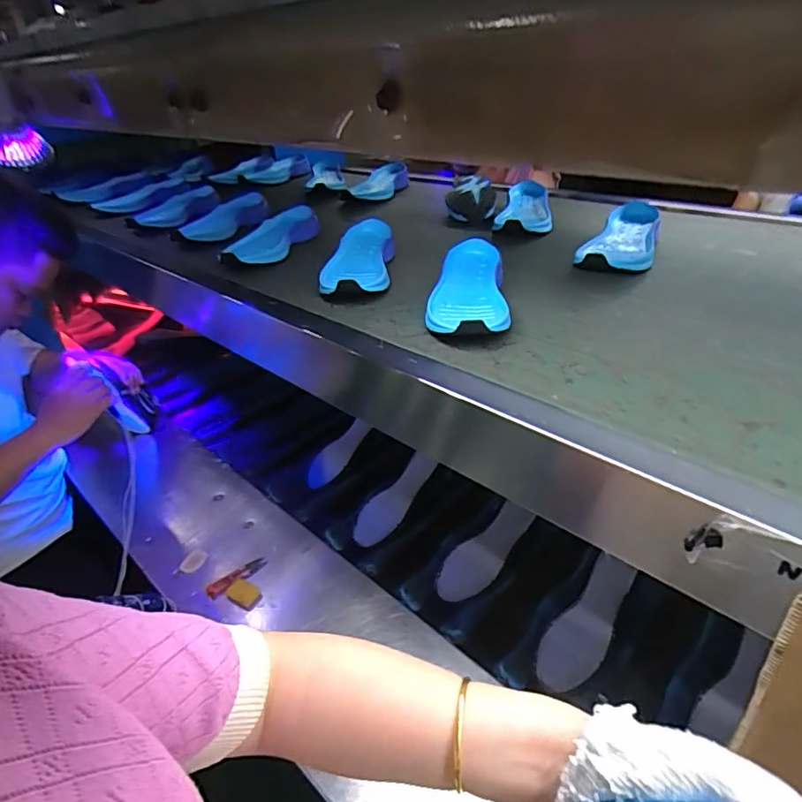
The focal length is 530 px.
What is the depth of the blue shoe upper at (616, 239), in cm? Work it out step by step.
Endpoints: (574, 253), (655, 253)
Actual size ≈ 12.3 cm
Size in the image = 655 − 574 = 81 px
Distance = focal length × actual size ÷ size in the image = 530 × 12.3 ÷ 81 = 80.5 cm
